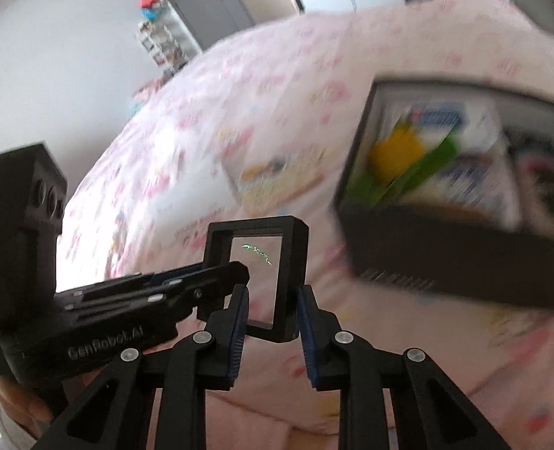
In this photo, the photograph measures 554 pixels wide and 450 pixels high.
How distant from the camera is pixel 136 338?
0.236ft

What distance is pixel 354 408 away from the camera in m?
0.045

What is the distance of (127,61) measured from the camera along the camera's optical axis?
1.688m

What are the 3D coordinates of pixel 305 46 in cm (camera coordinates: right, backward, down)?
(9.3, -61.2, -56.5)

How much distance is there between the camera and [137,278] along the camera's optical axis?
0.144 meters

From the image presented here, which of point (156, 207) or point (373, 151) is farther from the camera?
point (156, 207)

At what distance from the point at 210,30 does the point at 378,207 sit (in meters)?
3.089

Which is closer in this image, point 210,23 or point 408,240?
point 408,240

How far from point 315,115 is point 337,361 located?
410 mm

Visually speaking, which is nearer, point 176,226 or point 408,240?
point 408,240

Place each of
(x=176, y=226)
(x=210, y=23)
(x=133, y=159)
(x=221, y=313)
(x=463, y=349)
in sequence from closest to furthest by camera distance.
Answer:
(x=221, y=313), (x=463, y=349), (x=176, y=226), (x=133, y=159), (x=210, y=23)

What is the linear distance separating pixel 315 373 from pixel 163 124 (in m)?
0.786

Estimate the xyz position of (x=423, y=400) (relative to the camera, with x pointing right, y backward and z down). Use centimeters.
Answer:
(3.9, -4.3, 4.6)

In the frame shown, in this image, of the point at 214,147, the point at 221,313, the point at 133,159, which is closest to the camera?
the point at 221,313

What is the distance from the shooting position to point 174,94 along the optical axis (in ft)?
2.750

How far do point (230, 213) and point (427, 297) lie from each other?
0.269 meters

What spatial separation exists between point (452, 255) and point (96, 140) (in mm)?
2552

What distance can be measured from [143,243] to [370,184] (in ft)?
1.168

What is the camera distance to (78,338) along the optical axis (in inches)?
2.13

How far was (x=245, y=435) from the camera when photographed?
16.9 cm

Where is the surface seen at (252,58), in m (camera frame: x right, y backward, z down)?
(-0.087, -0.738, -0.615)

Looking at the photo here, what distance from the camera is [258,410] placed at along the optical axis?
0.627ft

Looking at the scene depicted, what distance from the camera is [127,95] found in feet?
6.000
